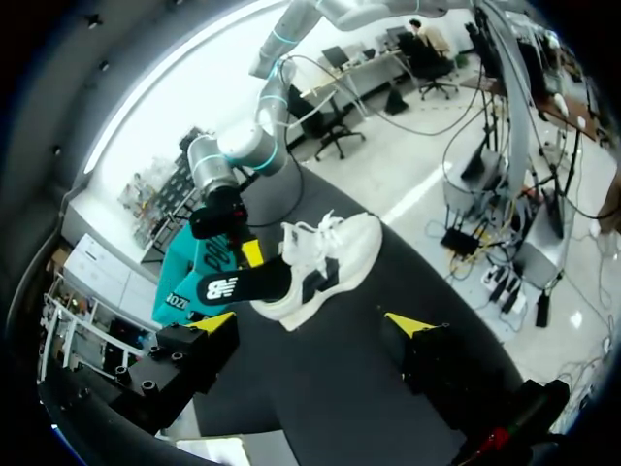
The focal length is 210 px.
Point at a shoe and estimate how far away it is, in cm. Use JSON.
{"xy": [331, 257], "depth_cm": 35.2}
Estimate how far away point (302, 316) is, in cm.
38.6
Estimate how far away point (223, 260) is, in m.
0.586
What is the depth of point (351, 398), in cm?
24.7
